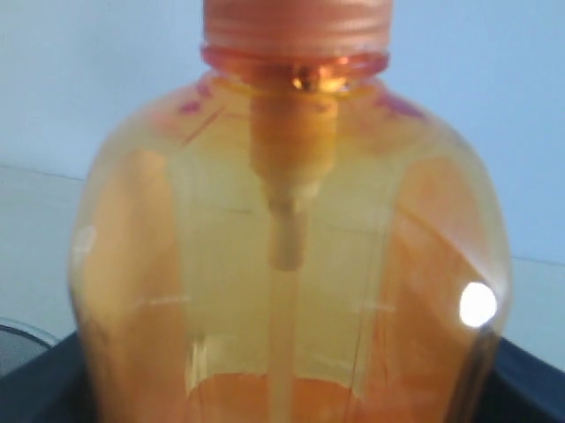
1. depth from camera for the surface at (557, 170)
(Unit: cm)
49.1 cm
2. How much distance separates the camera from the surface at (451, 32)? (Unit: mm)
447 mm
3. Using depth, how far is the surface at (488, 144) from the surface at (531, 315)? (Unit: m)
0.188 m
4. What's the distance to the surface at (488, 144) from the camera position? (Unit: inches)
19.4 in
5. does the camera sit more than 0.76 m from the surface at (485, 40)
No
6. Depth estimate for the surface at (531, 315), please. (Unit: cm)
45.8 cm
